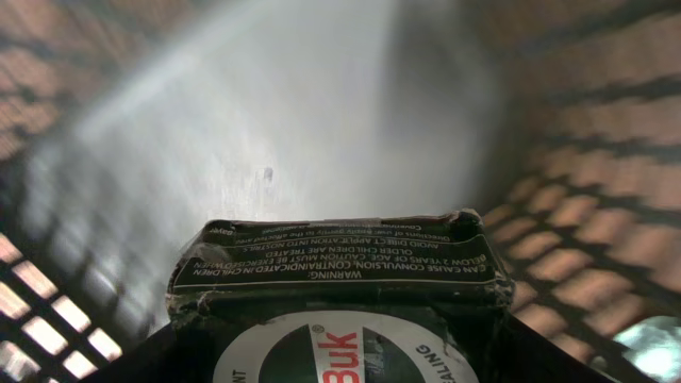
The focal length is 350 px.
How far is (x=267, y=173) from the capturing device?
26.4 cm

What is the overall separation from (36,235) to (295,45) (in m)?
0.240

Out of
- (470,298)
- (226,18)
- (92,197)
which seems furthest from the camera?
(92,197)

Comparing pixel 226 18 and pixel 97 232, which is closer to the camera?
pixel 226 18

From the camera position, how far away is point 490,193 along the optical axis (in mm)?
278

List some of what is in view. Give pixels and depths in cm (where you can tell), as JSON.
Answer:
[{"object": "black carton", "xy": [341, 277], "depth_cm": 6.4}, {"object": "shopping basket", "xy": [596, 245]}]

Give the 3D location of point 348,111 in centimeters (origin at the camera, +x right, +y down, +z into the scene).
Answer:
(0.4, -6.0, 25.5)

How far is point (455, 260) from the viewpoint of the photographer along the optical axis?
0.067 metres

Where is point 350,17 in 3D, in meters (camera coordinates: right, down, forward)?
(0.005, -0.123, 0.242)

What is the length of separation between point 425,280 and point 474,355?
1.8 centimetres

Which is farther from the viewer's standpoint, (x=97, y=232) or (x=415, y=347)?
(x=97, y=232)

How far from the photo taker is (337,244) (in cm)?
7.1

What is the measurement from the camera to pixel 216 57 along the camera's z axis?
24.5cm

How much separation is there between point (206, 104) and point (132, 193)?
0.297ft

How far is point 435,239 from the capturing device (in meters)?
0.072

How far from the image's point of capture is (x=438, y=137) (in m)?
0.263

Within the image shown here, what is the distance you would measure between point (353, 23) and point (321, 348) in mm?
232

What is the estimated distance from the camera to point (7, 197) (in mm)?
248
